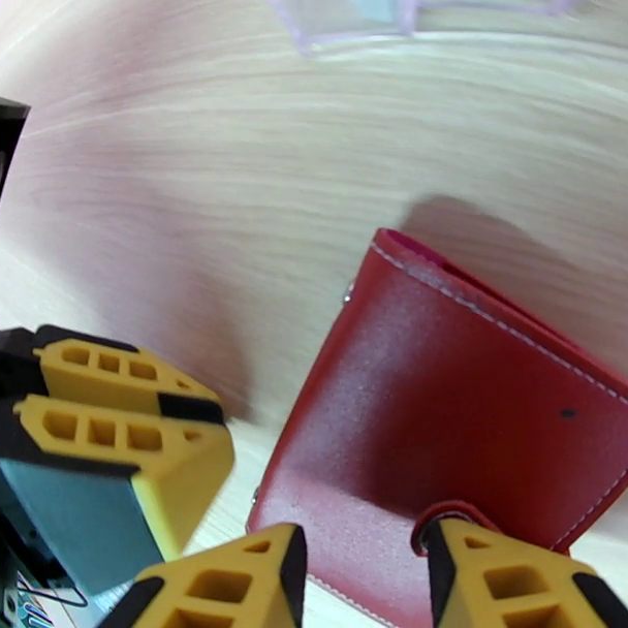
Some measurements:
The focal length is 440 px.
Q1. I'm the arm. In my wrist camera, how far is the folded card holder at (472, 414) above or below where I'm pointing? Tell me briefly.
A1. Target offset 0.030 meters up.

Q2. gripper to the folded card holder at (472, 414): go left or go right? Tell me briefly.
A2. I'm going with right.

Q3. How far must I push the gripper forward so the fingertips line up with the folded card holder at (472, 414)? Tell me briefly.
A3. Close to 0.010 meters.

